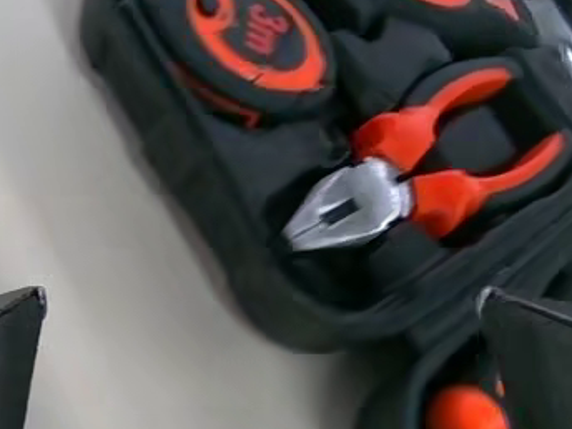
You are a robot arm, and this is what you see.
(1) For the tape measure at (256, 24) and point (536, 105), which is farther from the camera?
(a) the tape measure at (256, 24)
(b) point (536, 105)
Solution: b
